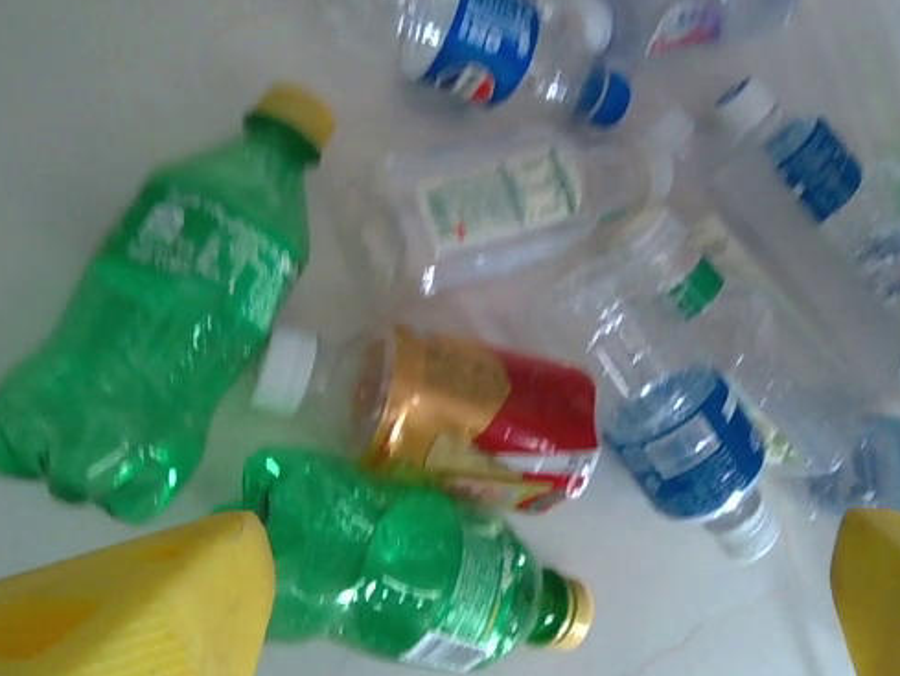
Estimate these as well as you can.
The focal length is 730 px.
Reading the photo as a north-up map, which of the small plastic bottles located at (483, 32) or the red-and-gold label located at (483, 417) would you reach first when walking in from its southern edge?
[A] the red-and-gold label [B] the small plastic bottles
[A]
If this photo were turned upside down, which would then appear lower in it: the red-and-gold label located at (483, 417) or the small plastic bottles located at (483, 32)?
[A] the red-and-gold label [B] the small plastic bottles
[B]
